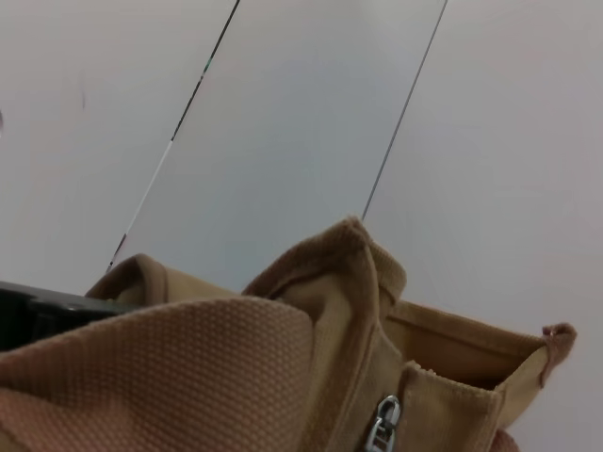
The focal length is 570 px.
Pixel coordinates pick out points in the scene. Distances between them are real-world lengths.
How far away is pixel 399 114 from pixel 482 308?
0.278 m

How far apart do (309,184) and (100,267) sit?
0.352 meters

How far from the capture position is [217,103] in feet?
2.983

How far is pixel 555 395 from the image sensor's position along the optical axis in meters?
0.517

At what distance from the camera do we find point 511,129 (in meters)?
0.646

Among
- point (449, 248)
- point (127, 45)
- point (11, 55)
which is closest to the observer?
point (449, 248)

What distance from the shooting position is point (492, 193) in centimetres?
62.8

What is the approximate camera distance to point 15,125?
2.436ft

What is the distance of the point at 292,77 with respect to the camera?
2.792 feet

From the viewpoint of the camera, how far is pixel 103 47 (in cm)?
81.2

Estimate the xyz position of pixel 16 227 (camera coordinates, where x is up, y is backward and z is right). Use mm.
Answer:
(0, -766, -387)

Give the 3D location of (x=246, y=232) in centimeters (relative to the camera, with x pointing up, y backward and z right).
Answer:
(-0.7, -77.9, -8.4)

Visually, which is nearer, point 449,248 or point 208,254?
point 449,248

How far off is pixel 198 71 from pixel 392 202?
43.9cm

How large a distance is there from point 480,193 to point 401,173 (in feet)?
0.334

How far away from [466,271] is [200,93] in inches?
21.54

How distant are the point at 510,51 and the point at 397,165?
7.39 inches

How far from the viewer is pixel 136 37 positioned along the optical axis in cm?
84.7

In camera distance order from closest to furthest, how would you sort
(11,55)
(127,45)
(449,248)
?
(449,248) → (11,55) → (127,45)

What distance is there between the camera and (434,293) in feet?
2.014

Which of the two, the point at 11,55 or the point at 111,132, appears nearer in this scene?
the point at 11,55

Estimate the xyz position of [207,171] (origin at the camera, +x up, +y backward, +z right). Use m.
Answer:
(0.084, -0.861, -0.151)
